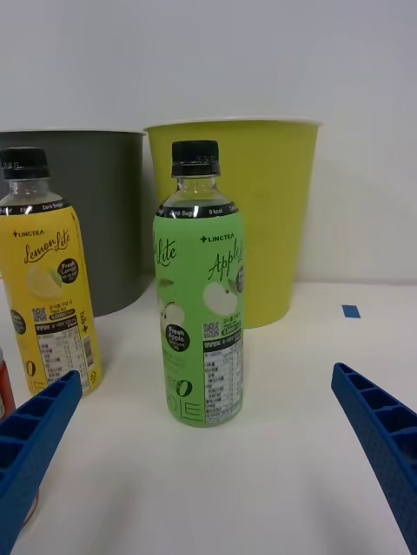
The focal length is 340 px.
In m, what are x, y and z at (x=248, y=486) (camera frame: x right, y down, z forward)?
(0.027, 0.134, 0.216)

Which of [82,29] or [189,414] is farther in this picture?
[82,29]

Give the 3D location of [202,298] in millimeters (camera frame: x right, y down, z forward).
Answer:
(-3, 13, 221)

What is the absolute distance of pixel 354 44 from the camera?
1.363ft

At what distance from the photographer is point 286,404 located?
0.28m

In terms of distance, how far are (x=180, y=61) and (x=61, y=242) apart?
13.47 inches

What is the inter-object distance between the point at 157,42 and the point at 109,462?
492 millimetres

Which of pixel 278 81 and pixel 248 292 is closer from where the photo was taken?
pixel 248 292

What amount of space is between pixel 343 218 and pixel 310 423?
33.3cm

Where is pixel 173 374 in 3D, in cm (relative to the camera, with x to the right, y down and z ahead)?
(-2.5, 7.1, 25.1)

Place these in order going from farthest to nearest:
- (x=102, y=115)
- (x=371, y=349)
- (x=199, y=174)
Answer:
(x=102, y=115)
(x=371, y=349)
(x=199, y=174)

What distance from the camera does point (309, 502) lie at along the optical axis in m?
0.20

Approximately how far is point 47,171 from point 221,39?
32.6cm

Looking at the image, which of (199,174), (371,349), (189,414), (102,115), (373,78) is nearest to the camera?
(199,174)

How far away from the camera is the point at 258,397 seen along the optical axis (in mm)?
294

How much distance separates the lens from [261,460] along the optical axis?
235mm

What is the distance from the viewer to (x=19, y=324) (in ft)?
0.86

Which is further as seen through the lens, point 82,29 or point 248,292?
point 82,29

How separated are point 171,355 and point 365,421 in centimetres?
15.2

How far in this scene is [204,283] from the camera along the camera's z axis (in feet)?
0.71

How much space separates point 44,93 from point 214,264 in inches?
17.91

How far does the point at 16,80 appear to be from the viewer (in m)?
0.49

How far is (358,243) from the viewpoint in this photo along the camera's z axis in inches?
20.12
